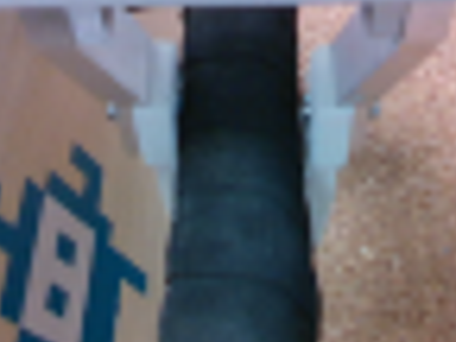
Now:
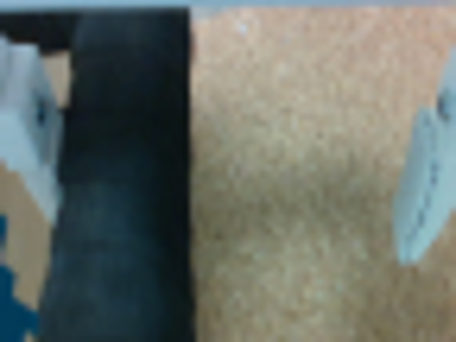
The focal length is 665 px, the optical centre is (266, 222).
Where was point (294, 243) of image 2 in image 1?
out of view
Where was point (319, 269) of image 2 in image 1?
out of view
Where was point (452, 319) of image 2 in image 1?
out of view
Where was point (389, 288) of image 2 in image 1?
out of view
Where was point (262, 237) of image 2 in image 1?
out of view
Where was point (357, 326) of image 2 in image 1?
out of view
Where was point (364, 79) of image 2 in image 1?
out of view
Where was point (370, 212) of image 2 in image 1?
out of view
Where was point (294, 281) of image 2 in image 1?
out of view
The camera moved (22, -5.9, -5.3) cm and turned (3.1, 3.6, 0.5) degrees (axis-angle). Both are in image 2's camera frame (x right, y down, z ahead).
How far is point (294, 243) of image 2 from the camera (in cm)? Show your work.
Match in image 1: out of view, so can't triangulate
Depth ≈ 30.6 cm
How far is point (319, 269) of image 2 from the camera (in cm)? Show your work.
Match in image 1: out of view, so can't triangulate
Depth ≈ 29.5 cm
